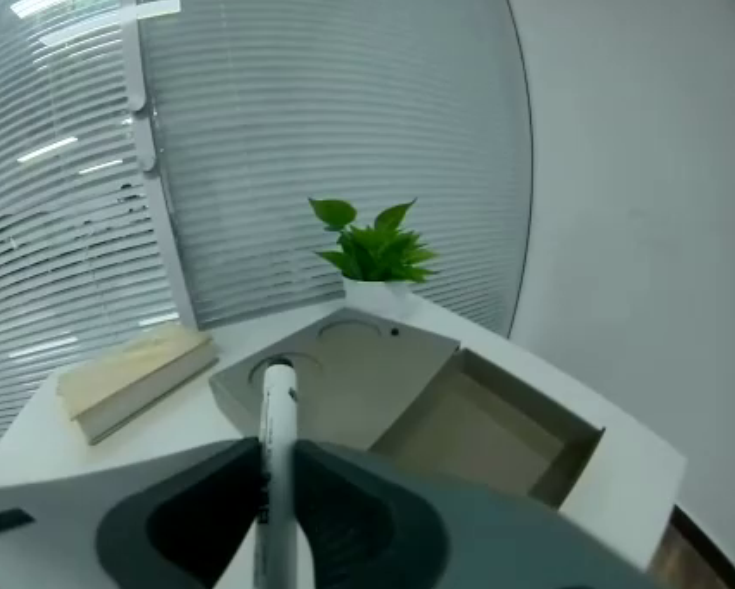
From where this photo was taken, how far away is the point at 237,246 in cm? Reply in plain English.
It's roughly 45.8 cm from the lens.
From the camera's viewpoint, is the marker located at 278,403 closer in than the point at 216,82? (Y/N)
Y.
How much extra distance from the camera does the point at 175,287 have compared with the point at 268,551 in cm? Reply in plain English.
by 32.2 cm
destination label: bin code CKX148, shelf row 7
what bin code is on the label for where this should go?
the bin code is CKX148.
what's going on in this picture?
a gripper is holding a white marker over a white table with an open grey box, a book and a potted green plant, next to a window with blinds.
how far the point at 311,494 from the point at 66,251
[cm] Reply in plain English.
It's about 57.2 cm.
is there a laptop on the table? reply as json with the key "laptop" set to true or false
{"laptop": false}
